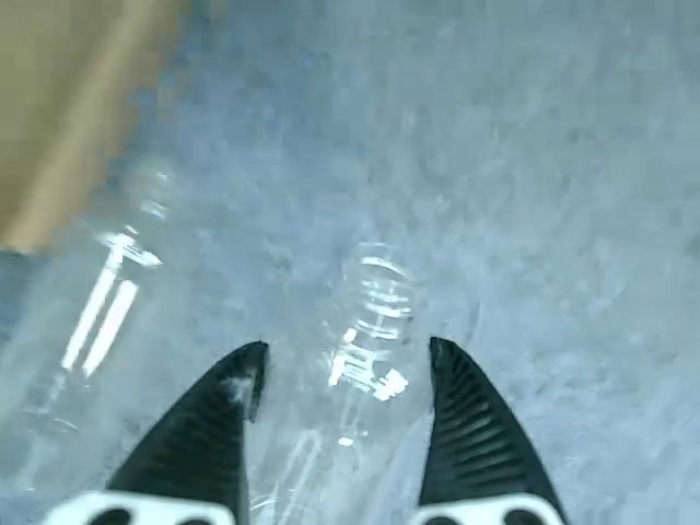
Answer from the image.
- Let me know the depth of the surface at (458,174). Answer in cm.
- Roughly 18.9 cm.
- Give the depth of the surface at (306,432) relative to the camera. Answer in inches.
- About 8.1 in from the camera.
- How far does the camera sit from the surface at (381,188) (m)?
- It's roughly 0.186 m from the lens.
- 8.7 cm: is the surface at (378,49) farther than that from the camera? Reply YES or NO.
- YES
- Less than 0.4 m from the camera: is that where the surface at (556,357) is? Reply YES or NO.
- YES
